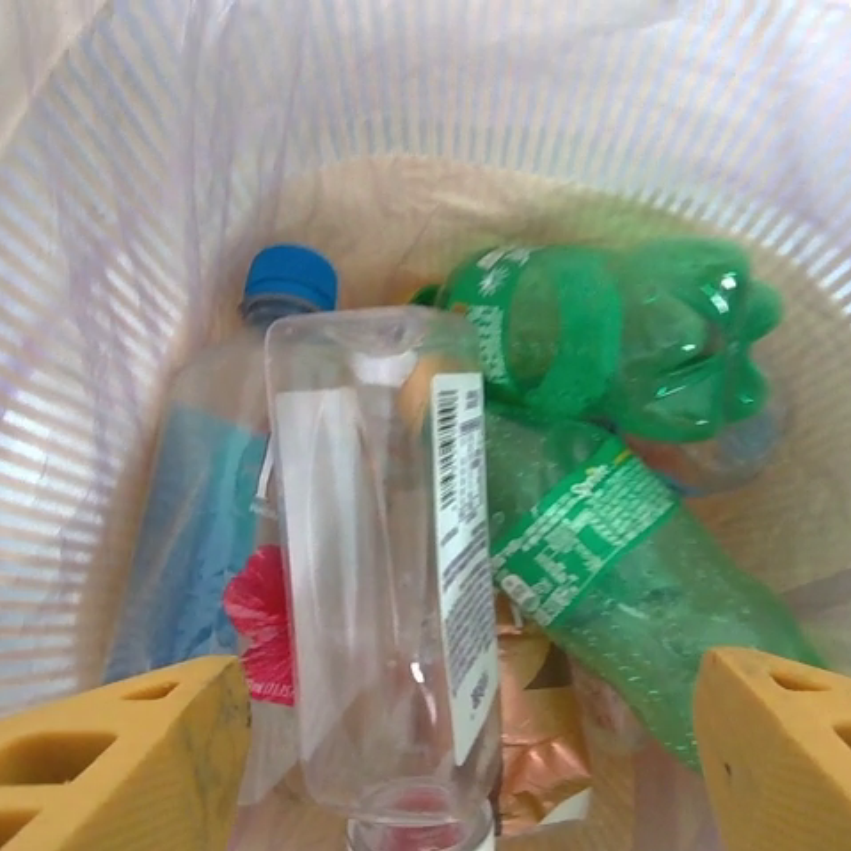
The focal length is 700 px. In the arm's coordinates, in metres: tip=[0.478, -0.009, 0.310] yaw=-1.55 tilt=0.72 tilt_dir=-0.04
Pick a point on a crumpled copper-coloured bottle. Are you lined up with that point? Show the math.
Crumpled copper-coloured bottle: pixel (546, 755)
Spot straight below the gripper: (459, 662)
Gap right in the image ≈ 0.028 m
Gap up in the image ≈ -0.032 m
Image right, in the arm's axes = (cos(yaw), sin(yaw)) = (cos(-1.55), sin(-1.55)) = (0.021, -1.000)
Image up, in the arm's axes = (-sin(yaw), cos(yaw)) = (1.000, 0.021)
Move = gap right × image right + gap up × image up = 0.028 × (0.021, -1.000) + (-0.032) × (1.000, 0.021) = (-0.031, -0.029) m
Target = tip + move = (0.478, -0.009) + (-0.031, -0.029) = (0.447, -0.038) m
Distance to move = √((-0.031)² + (-0.029)²) = 0.042 m
Lined up (within 0.02 m)? 0.042 ≥ 0.02, so no
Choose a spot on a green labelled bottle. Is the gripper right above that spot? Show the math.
Green labelled bottle: pixel (626, 569)
Spot straight below the gripper: (459, 662)
Gap right in the image ≈ 0.049 m
Gap up in the image ≈ 0.023 m
Image right, in the arm's axes = (cos(yaw), sin(yaw)) = (cos(-1.55), sin(-1.55)) = (0.021, -1.000)
Image up, in the arm's axes = (-sin(yaw), cos(yaw)) = (1.000, 0.021)
Move = gap right × image right + gap up × image up = 0.049 × (0.021, -1.000) + 0.023 × (1.000, 0.021) = (0.024, -0.049) m
Target = tip + move = (0.478, -0.009) + (0.024, -0.049) = (0.502, -0.058) m
Distance to move = √(0.024² + (-0.049)²) = 0.055 m
Lined up (within 0.02 m)? 0.055 ≥ 0.02, so no
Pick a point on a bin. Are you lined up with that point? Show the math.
Bin: pixel (821, 160)
Spot straight below the gripper: (459, 662)
Gap right in the image ≈ 0.106 m
Gap up in the image ≈ 0.134 m
Image right, in the arm's axes = (cos(yaw), sin(yaw)) = (cos(-1.55), sin(-1.55)) = (0.021, -1.000)
Image up, in the arm's axes = (-sin(yaw), cos(yaw)) = (1.000, 0.021)
Move = gap right × image right + gap up × image up = 0.106 × (0.021, -1.000) + 0.134 × (1.000, 0.021) = (0.136, -0.103) m
Target = tip + move = (0.478, -0.009) + (0.136, -0.103) = (0.614, -0.112) m
Distance to move = √(0.136² + (-0.103)²) = 0.171 m
Lined up (within 0.02 m)? 0.171 ≥ 0.02, so no
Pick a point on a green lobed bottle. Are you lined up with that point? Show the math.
Green lobed bottle: pixel (644, 329)
Spot straight below the gripper: (459, 662)
Gap right in the image ≈ 0.055 m
Gap up in the image ≈ 0.088 m
Image right, in the arm's axes = (cos(yaw), sin(yaw)) = (cos(-1.55), sin(-1.55)) = (0.021, -1.000)
Image up, in the arm's axes = (-sin(yaw), cos(yaw)) = (1.000, 0.021)
Move = gap right × image right + gap up × image up = 0.055 × (0.021, -1.000) + 0.088 × (1.000, 0.021) = (0.089, -0.053) m
Target = tip + move = (0.478, -0.009) + (0.089, -0.053) = (0.567, -0.062) m
Distance to move = √(0.089² + (-0.053)²) = 0.104 m
Lined up (within 0.02 m)? 0.104 ≥ 0.02, so no
